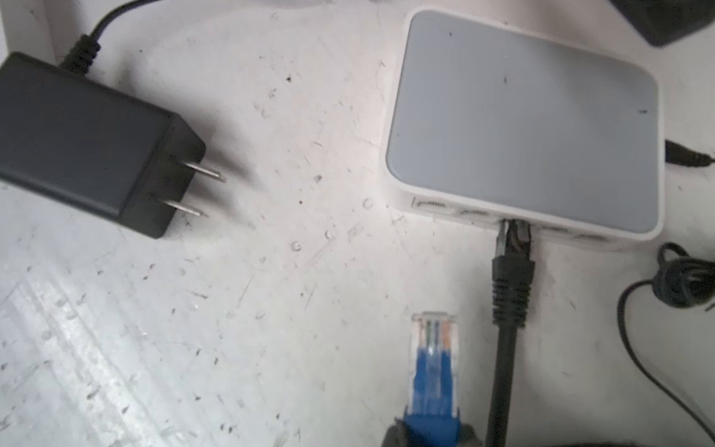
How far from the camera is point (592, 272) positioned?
13.9cm

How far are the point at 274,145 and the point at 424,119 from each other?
0.058 meters

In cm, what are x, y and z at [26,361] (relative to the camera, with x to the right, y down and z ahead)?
(-9.7, 3.9, 13.9)

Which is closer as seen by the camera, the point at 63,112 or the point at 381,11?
the point at 63,112

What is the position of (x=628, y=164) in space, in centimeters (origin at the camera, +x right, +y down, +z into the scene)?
(9.9, -2.0, 12.5)

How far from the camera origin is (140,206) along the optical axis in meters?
0.129

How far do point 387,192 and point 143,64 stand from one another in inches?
3.94

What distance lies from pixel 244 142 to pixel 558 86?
0.117 metres

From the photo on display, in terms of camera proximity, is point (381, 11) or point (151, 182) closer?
point (151, 182)

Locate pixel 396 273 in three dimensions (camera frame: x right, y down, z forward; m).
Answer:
(0.015, 0.017, 0.141)

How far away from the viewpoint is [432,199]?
0.124 meters

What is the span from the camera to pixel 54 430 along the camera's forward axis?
134mm

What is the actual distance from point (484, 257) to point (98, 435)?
0.133 meters

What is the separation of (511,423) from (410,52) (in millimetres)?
127

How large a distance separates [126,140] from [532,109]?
0.128 meters

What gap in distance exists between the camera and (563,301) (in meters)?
0.137

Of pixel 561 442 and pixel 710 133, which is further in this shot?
pixel 710 133

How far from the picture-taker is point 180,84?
0.159 m

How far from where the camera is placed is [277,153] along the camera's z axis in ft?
0.499

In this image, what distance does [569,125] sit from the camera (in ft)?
0.421

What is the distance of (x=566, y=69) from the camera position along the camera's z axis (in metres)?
0.134
